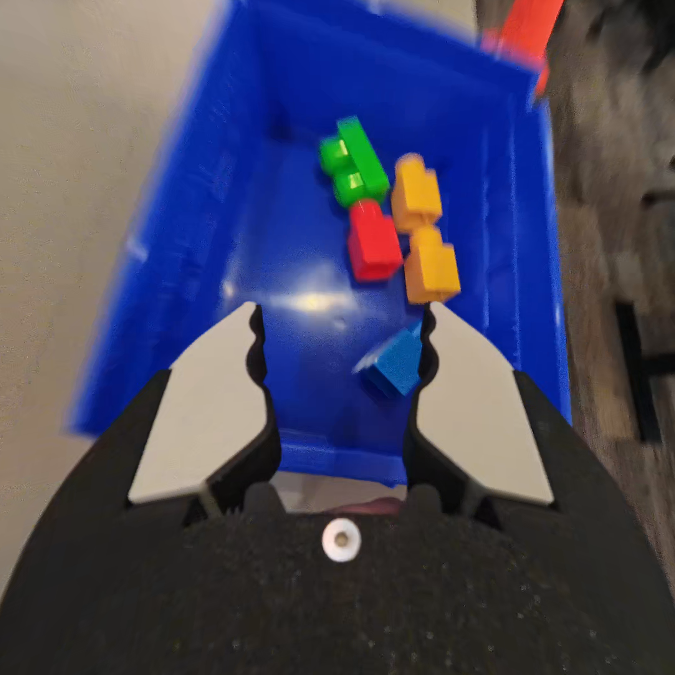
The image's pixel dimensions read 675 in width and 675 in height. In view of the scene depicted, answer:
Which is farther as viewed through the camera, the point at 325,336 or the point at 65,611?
the point at 325,336

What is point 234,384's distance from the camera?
8.5cm

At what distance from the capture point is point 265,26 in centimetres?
20.8

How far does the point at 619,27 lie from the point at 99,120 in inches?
117.40

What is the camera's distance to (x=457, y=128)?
0.258m

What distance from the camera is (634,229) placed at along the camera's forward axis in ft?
4.585

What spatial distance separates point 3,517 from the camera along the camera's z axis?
0.606 ft

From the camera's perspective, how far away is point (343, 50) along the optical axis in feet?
0.714

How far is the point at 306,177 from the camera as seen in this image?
0.891 feet

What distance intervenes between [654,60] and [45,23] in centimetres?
284.9

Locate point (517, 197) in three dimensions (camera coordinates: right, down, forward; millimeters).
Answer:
(127, -100, 211)

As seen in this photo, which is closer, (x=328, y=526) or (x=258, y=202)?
(x=328, y=526)

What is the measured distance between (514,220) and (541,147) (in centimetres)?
4.8

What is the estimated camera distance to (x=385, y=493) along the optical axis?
228 millimetres

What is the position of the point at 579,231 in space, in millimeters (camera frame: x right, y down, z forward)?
(1076, -476, 1325)

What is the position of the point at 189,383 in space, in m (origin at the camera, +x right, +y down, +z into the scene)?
(-0.040, 0.012, 0.086)

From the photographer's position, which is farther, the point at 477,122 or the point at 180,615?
the point at 477,122

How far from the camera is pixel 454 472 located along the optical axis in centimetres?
6.4

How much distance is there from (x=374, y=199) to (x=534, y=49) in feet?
5.706

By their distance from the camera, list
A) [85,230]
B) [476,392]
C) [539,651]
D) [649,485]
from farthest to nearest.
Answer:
[649,485] > [85,230] > [476,392] > [539,651]

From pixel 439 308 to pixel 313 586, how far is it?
0.311 feet

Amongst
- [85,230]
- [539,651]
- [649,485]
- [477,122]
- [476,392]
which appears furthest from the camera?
[649,485]

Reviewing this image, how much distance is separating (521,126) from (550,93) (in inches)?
75.73
